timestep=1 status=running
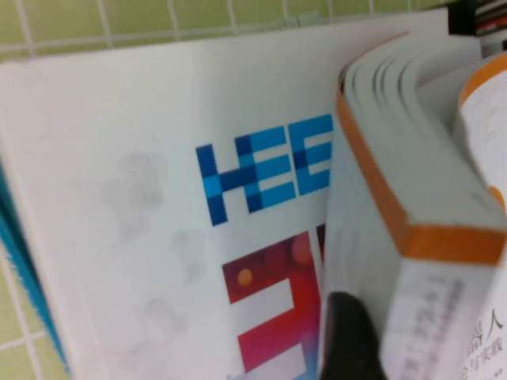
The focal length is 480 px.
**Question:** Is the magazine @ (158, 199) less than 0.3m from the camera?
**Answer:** Yes

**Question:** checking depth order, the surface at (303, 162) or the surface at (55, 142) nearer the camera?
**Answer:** The surface at (55, 142)

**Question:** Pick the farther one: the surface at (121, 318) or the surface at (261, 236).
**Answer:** The surface at (261, 236)

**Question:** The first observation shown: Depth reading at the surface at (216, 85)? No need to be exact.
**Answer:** 0.17m

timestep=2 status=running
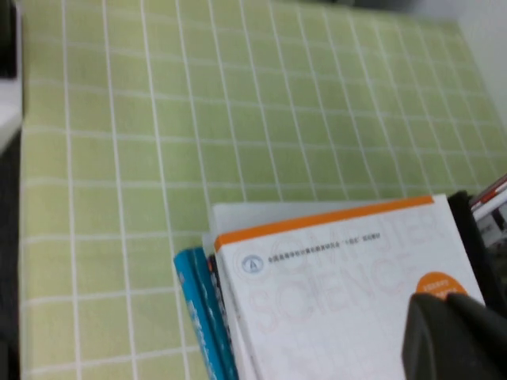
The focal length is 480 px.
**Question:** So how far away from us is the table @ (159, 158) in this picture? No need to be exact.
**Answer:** 0.44m

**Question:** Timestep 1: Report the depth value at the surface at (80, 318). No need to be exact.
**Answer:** 0.16m

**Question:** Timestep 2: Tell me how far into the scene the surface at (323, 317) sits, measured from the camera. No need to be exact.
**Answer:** 0.30m

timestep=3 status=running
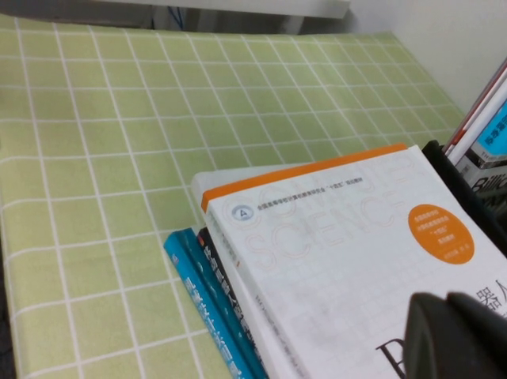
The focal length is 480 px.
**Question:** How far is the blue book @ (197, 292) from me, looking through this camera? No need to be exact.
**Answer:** 0.33m

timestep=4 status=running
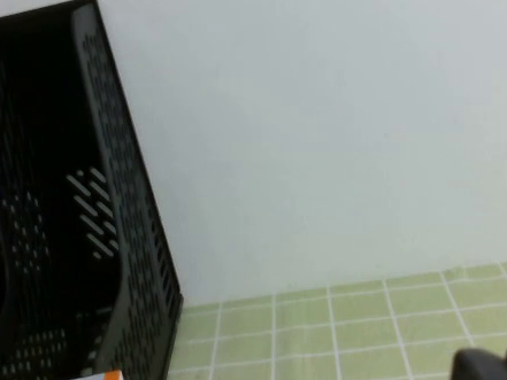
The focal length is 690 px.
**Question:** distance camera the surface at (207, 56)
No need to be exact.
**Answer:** 0.50m

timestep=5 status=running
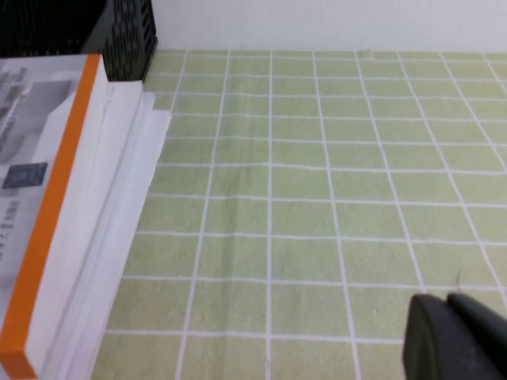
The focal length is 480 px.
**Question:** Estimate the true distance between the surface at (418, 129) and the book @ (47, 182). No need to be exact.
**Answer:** 0.31m

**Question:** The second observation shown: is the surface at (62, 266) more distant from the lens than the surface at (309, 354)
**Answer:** Yes

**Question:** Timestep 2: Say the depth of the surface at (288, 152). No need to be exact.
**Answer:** 0.50m

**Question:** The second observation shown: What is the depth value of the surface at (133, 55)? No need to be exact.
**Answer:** 0.48m

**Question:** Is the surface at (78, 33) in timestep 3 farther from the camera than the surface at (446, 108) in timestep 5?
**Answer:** Yes

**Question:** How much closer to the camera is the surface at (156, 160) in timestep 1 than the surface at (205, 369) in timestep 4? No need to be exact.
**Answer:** 0.32m

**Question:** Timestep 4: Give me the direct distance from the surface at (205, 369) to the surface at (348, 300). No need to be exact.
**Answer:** 0.12m

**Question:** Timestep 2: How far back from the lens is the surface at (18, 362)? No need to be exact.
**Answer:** 0.34m

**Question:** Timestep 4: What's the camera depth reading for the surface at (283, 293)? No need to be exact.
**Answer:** 0.56m

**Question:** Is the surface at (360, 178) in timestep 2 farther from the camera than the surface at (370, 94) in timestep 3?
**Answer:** No

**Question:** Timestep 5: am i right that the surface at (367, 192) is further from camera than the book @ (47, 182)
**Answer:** Yes

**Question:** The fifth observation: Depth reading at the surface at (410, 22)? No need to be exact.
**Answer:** 0.49m

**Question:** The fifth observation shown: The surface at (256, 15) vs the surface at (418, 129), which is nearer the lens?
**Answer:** The surface at (418, 129)

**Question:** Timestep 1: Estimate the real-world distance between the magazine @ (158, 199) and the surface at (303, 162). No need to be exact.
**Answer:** 0.06m

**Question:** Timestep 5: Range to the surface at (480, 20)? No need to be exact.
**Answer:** 0.49m

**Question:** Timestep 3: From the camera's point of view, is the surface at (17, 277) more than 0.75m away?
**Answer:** No

